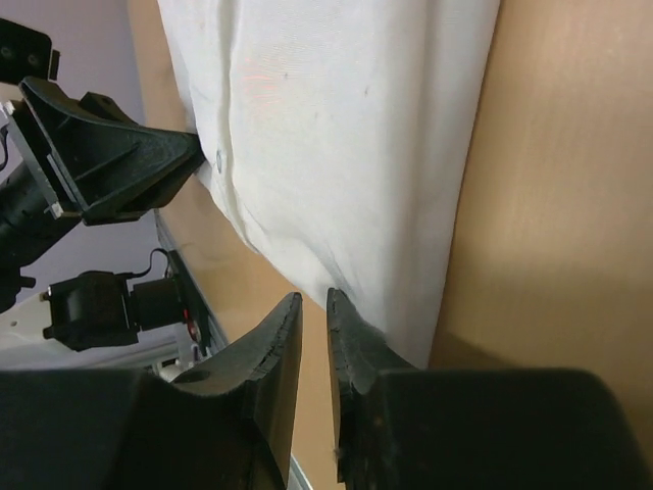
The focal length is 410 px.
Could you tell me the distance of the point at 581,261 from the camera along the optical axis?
78mm

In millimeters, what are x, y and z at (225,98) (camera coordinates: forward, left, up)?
(210, 55, 80)

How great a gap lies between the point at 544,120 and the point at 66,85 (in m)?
0.75

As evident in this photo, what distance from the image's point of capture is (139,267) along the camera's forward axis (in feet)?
2.56

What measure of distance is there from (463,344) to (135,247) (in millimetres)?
770

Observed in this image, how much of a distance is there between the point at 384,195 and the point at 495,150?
3.0 cm

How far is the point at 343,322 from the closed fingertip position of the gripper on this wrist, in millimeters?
39

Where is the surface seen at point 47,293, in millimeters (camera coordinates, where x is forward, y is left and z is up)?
(455, 322, -46)

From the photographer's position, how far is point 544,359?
0.294 ft

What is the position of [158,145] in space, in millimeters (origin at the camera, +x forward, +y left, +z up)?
(258, 111, 68)

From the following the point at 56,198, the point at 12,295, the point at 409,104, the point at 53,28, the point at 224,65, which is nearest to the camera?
the point at 409,104

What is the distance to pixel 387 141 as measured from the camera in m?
0.10

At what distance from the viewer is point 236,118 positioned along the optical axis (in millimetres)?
199

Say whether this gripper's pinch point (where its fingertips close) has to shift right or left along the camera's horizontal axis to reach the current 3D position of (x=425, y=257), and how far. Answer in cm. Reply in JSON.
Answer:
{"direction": "right", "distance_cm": 3.2}

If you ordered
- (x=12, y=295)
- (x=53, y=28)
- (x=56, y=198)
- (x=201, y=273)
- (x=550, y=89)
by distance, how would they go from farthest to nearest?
(x=53, y=28)
(x=201, y=273)
(x=12, y=295)
(x=56, y=198)
(x=550, y=89)

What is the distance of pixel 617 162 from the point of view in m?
0.07

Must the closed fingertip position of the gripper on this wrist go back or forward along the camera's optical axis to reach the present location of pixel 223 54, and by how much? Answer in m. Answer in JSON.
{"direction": "forward", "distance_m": 0.048}

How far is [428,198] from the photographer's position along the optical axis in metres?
0.11

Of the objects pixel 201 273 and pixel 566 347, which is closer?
pixel 566 347

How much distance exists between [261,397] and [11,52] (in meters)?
0.34

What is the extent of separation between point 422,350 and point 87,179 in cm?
24.1

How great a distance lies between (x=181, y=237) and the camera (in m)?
0.53

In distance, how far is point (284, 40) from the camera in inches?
5.54

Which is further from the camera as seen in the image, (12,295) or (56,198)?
(12,295)

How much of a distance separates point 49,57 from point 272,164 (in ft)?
0.82

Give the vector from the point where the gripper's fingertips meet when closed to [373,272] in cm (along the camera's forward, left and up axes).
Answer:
(-2.8, -1.8, 1.3)

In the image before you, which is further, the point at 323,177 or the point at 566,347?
the point at 323,177
